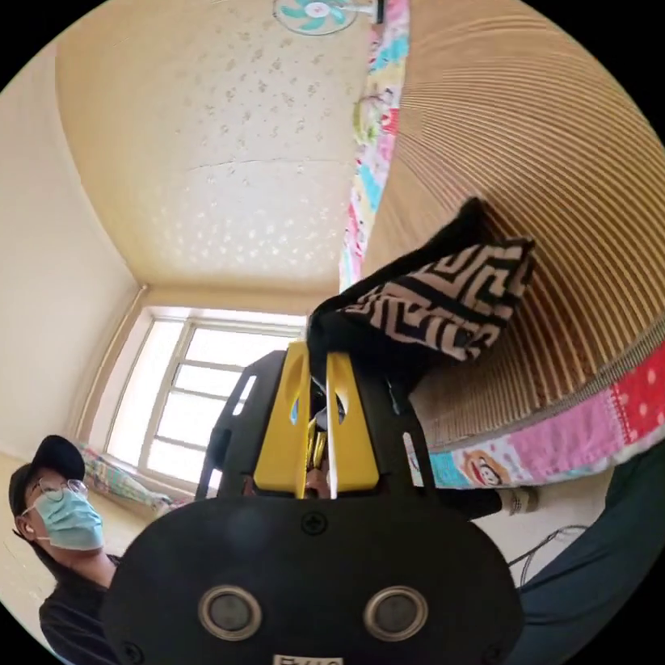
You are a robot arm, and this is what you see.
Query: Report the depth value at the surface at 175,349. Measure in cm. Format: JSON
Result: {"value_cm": 221.0}
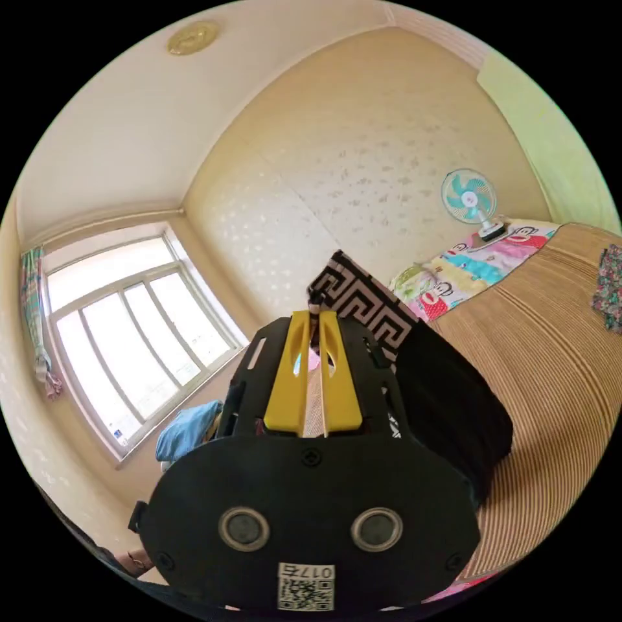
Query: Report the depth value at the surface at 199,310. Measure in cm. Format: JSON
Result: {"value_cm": 199.3}
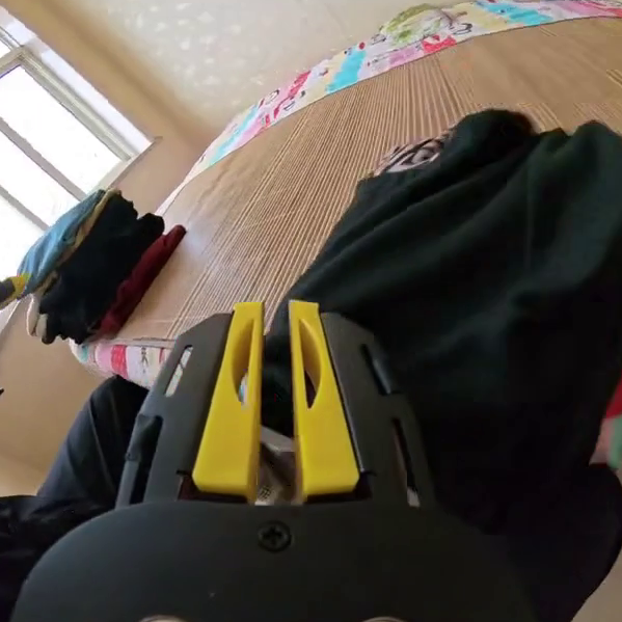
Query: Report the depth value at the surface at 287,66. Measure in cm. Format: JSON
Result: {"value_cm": 130.4}
